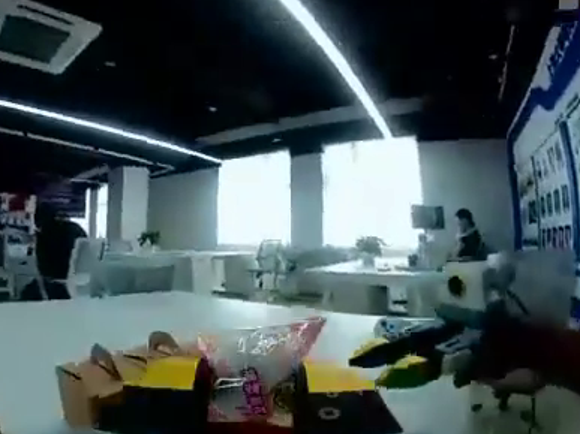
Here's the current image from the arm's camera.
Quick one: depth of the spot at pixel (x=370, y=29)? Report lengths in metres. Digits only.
2.351
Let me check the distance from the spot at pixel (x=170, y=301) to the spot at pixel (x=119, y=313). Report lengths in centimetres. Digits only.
26.0
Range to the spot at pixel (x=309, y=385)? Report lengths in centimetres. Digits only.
9.2
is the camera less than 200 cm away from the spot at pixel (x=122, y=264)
yes
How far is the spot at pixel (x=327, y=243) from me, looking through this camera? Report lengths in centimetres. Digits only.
499.5
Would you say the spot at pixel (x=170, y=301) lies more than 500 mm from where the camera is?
yes
